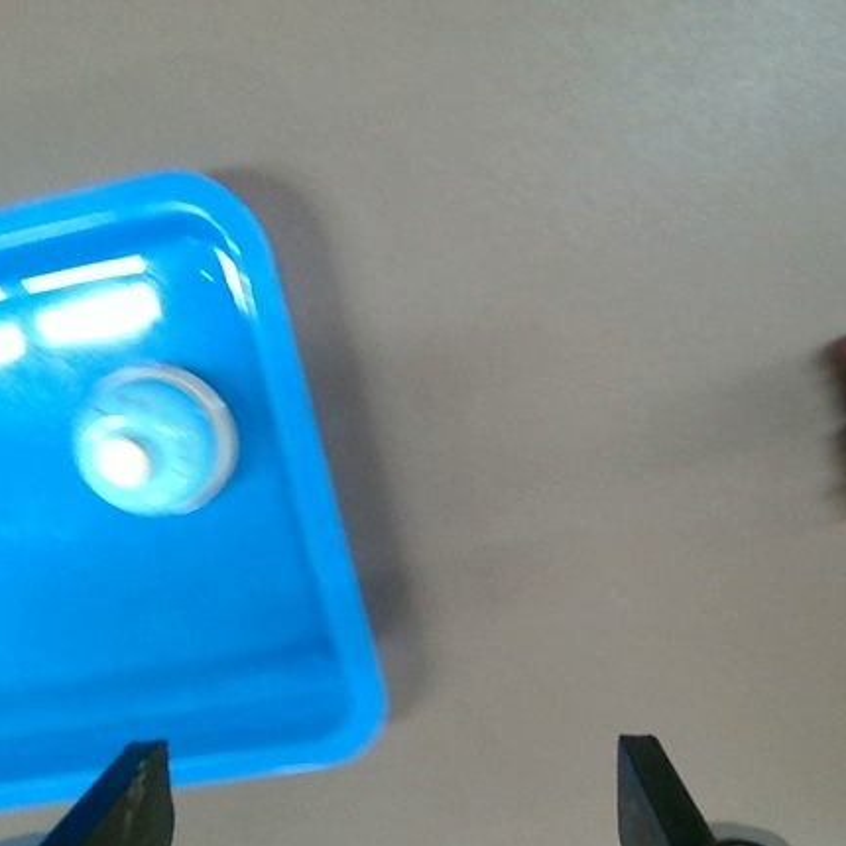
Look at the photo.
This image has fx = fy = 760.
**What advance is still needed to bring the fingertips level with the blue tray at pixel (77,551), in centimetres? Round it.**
20 centimetres

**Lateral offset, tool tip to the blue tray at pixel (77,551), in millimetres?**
left 160 millimetres

